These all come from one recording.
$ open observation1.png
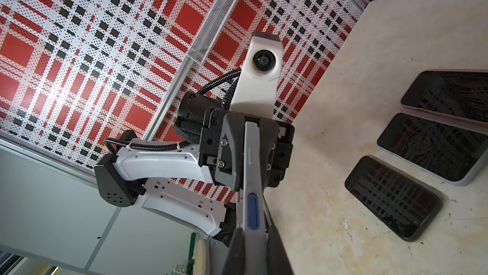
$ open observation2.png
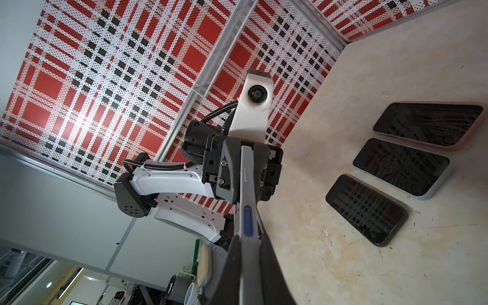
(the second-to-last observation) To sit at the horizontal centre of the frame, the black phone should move left.
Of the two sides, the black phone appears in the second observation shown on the right.
